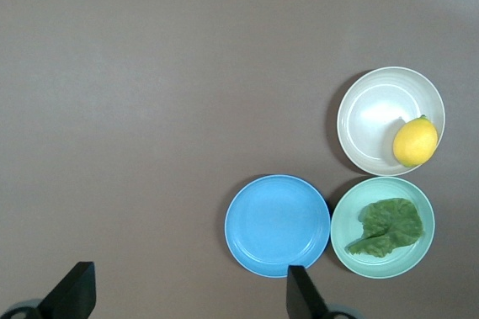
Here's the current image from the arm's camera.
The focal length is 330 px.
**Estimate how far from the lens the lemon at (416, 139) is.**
0.562 m.

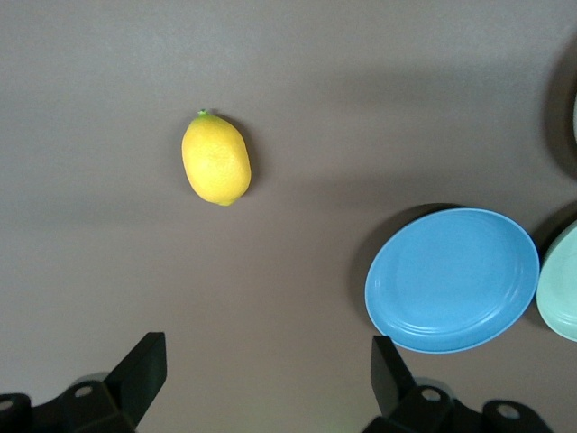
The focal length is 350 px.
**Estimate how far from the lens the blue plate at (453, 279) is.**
0.420 m.

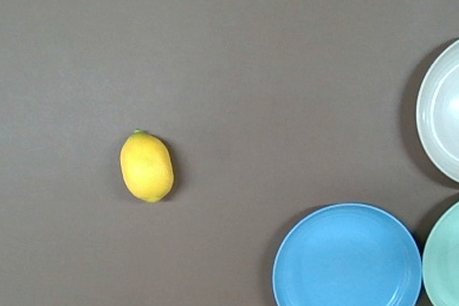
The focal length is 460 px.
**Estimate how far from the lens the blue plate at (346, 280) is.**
0.625 m.

